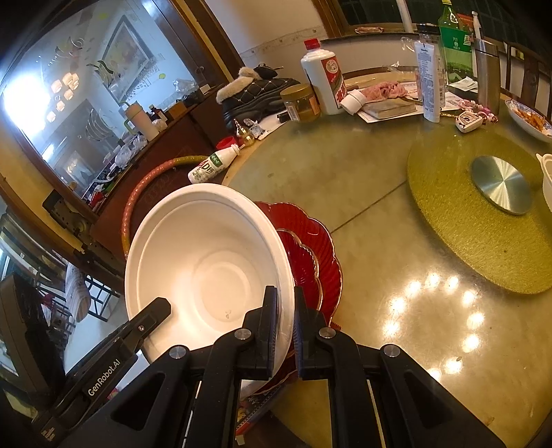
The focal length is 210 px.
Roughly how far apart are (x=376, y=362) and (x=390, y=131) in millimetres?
406

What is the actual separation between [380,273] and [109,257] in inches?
46.61

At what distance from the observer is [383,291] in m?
0.21

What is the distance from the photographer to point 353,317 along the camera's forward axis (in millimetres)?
206

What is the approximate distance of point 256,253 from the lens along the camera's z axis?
15.4 centimetres

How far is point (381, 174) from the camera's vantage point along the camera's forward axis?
295 millimetres

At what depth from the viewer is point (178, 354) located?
0.209 ft

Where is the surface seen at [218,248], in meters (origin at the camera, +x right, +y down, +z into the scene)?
(-0.053, 0.010, 0.173)

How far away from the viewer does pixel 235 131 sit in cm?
51.2

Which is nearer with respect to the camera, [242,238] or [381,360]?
[381,360]

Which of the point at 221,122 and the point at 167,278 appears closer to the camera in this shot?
the point at 167,278

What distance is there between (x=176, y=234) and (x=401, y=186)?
0.29 meters

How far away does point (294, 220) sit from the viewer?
0.701 feet

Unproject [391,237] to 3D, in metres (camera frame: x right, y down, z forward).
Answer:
(0.134, 0.001, 0.238)

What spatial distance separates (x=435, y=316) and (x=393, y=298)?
5.4 centimetres

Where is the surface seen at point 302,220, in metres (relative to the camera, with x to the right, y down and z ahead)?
(0.020, -0.016, 0.207)

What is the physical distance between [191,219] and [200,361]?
118 millimetres

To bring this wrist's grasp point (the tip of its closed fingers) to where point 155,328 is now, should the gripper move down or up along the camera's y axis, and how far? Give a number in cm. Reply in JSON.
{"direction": "down", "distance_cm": 4.3}

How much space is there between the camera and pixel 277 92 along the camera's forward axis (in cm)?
52.4

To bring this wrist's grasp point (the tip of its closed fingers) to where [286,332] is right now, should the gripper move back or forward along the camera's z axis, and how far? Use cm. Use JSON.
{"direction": "back", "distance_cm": 2.8}

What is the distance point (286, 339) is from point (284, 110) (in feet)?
2.10

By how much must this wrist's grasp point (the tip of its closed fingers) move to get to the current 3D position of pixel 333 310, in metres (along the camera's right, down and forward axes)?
(0.037, 0.017, 0.017)

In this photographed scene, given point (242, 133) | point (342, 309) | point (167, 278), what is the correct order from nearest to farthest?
point (167, 278) → point (342, 309) → point (242, 133)

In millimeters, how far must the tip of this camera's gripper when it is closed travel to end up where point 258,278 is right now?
35

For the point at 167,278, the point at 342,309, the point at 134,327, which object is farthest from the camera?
the point at 342,309

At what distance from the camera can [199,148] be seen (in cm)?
117.7
